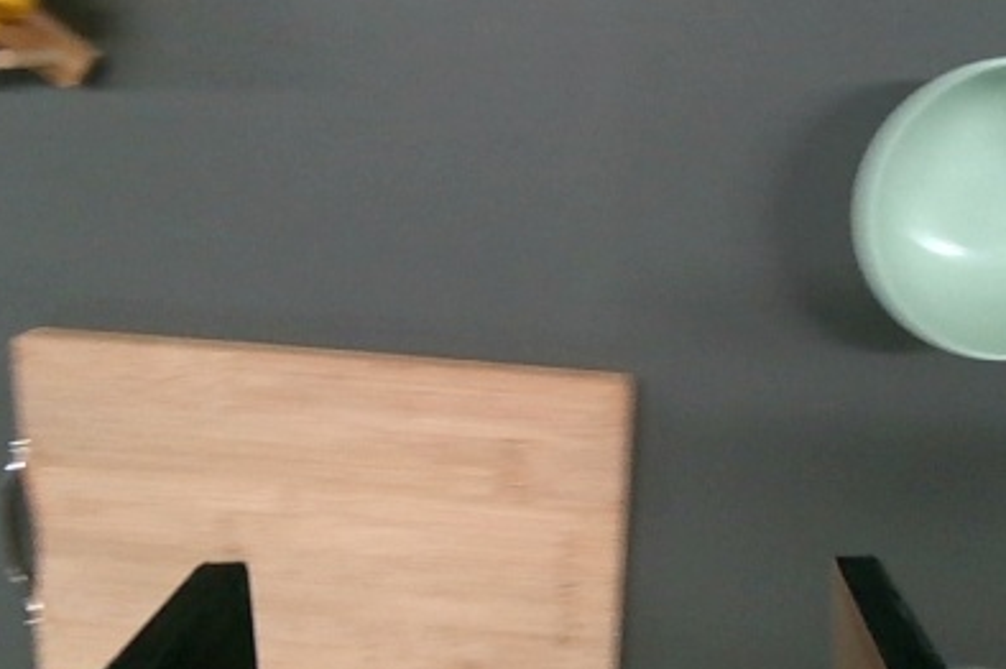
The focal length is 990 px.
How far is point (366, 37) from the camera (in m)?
0.496
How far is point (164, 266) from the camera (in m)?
0.528
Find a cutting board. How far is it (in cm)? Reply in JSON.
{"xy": [422, 511], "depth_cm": 52.6}
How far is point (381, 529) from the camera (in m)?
0.531
